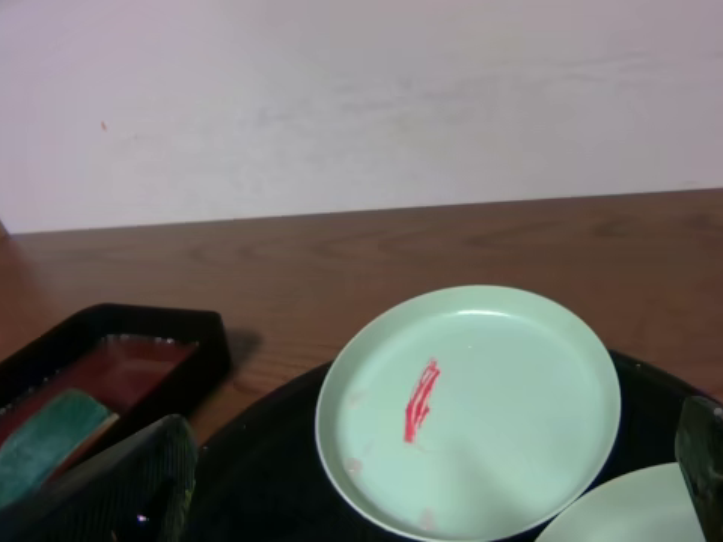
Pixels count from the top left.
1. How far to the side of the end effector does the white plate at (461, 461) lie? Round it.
right 2 centimetres
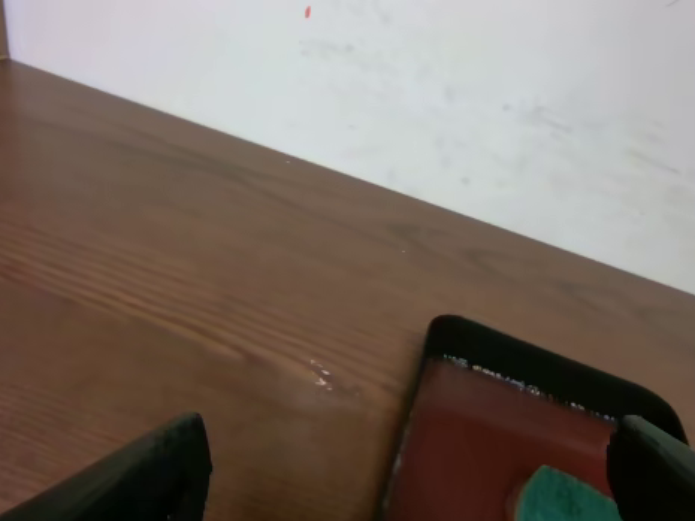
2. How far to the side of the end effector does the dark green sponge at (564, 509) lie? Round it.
right 8 centimetres
